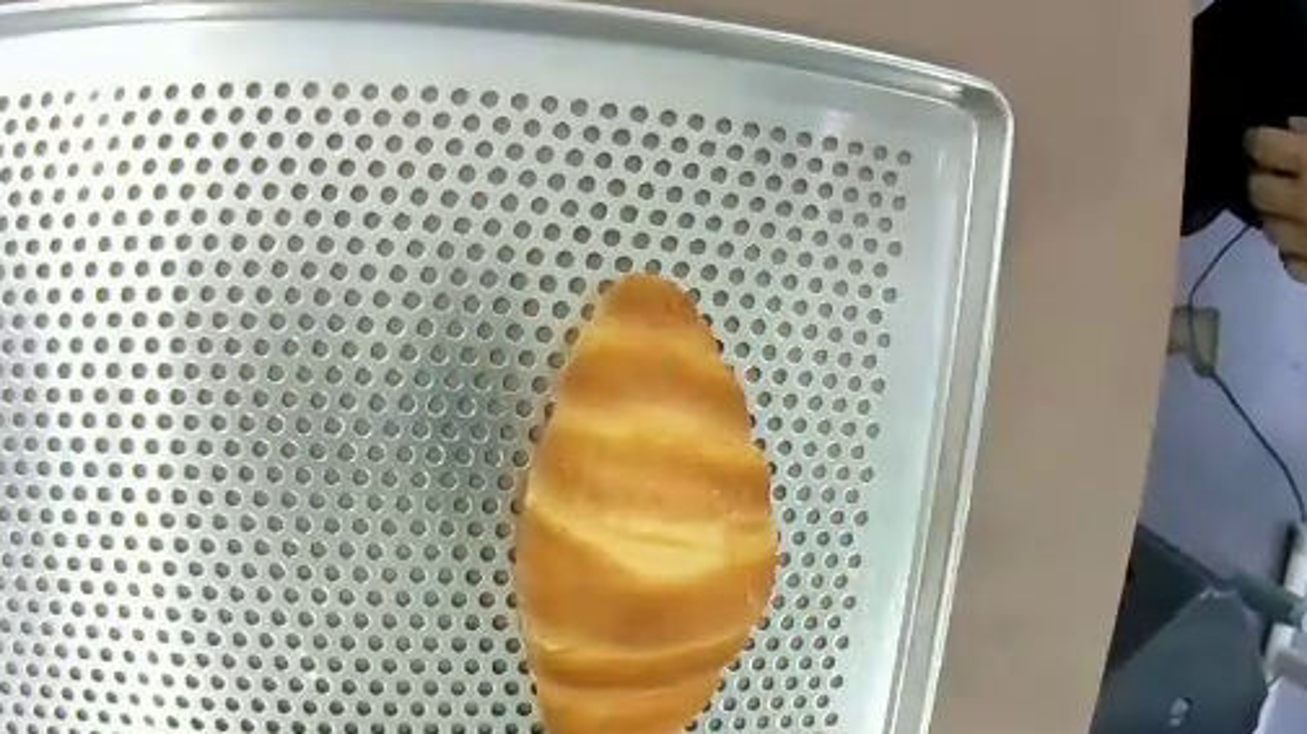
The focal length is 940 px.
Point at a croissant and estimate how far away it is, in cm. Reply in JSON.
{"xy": [641, 532], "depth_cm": 22.2}
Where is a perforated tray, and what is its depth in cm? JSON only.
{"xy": [185, 260], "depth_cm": 22.0}
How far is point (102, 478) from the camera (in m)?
0.227
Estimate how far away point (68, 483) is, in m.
0.225
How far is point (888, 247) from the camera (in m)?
0.271
